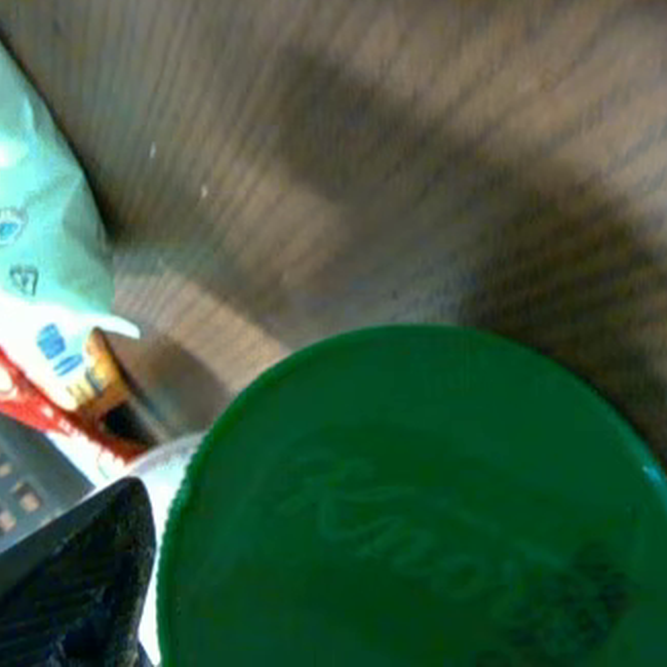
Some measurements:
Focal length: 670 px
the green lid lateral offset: right 0.3 cm
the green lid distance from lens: 7.8 cm
